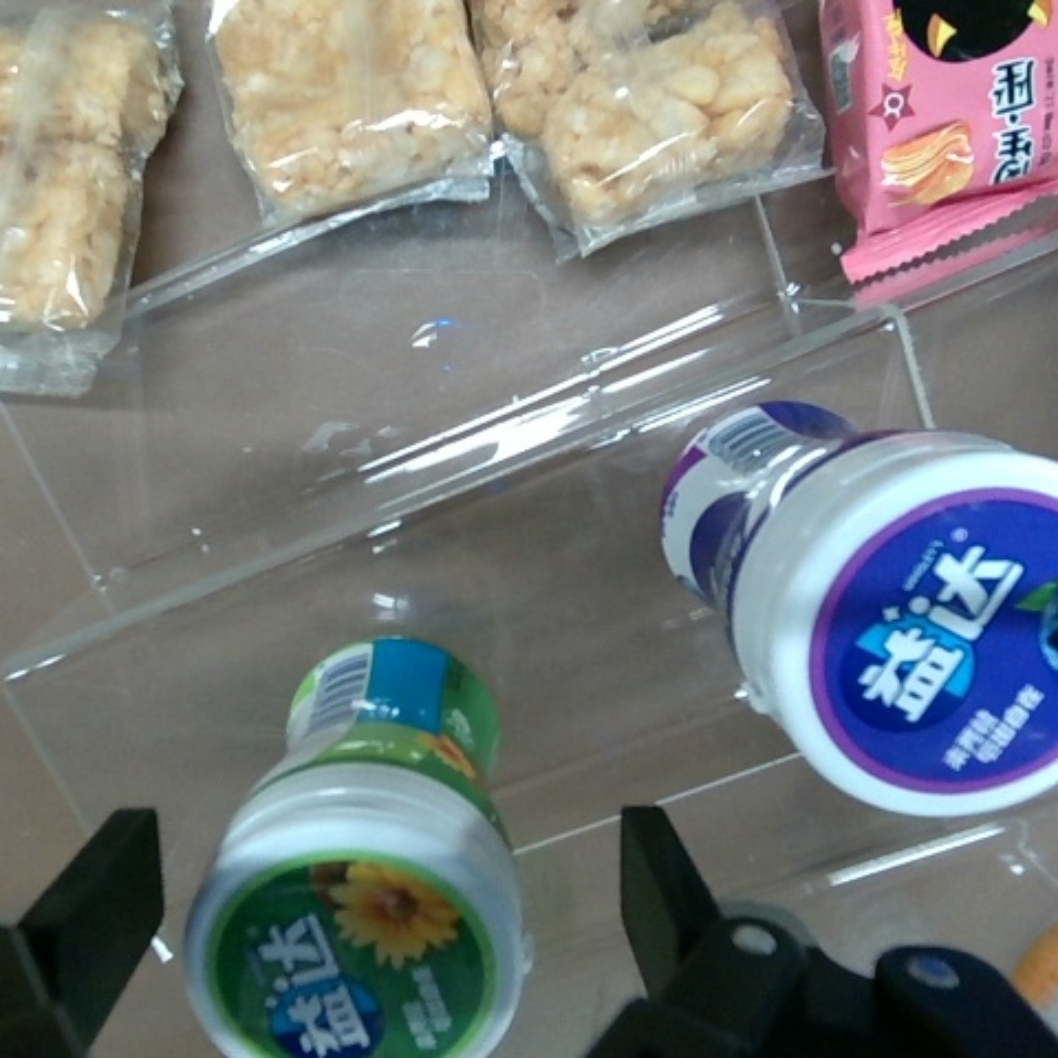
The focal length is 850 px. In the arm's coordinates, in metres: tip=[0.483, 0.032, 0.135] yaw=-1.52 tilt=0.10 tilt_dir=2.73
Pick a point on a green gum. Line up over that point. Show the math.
Green gum: at (362, 887)
Going straight down, the gripper lands at: (397, 821)
Offset right in the image ≈ -0.002 m
Offset up in the image ≈ 0.004 m
Image right, in the arm's axes = (cos(yaw), sin(yaw)) = (cos(-1.52), sin(-1.52)) = (0.051, -0.999)
Image up, in the arm's axes = (-sin(yaw), cos(yaw)) = (0.999, 0.051)
Move = offset right · image right + offset up · image up = -0.002 · (0.051, -0.999) + 0.004 · (0.999, 0.051) = (0.004, 0.002) m
Target = tip + move = (0.483, 0.032) + (0.004, 0.002) = (0.487, 0.034) m
Length of the move = √(0.004² + 0.002²) = 0.004 m
Lined up before moving (within 0.02 m)? 0.004 < 0.02, so yes
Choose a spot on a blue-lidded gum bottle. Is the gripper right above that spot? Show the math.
Blue-lidded gum bottle: at (918, 607)
Going straight down, the gripper lands at: (397, 821)
Offset right in the image ≈ 0.077 m
Offset up in the image ≈ 0.049 m
Image right, in the arm's axes = (cos(yaw), sin(yaw)) = (cos(-1.52), sin(-1.52)) = (0.051, -0.999)
Image up, in the arm's axes = (-sin(yaw), cos(yaw)) = (0.999, 0.051)
Move = offset right · image right + offset up · image up = 0.077 · (0.051, -0.999) + 0.049 · (0.999, 0.051) = (0.053, -0.074) m
Target = tip + move = (0.483, 0.032) + (0.053, -0.074) = (0.536, -0.042) m
Length of the move = √(0.053² + (-0.074)²) = 0.091 m
Lined up (within 0.02 m)? 0.091 ≥ 0.02, so no
